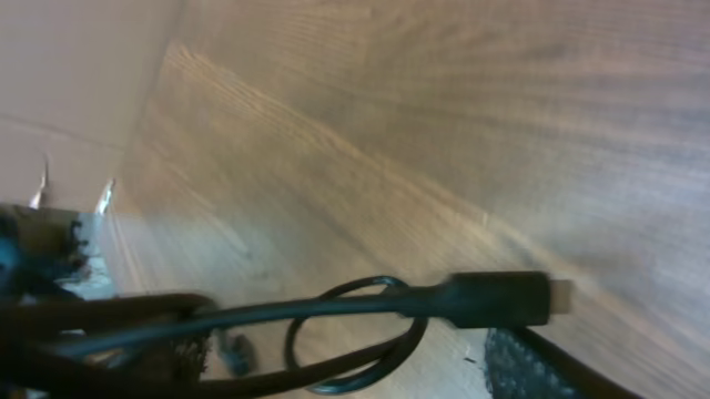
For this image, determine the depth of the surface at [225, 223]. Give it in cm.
44.7 cm
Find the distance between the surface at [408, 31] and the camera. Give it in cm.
31.8 cm
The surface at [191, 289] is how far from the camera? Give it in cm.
47.0 cm
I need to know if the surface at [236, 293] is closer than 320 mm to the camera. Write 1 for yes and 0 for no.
0
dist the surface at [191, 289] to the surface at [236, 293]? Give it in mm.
102 mm
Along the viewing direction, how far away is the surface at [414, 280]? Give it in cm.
27.4 cm
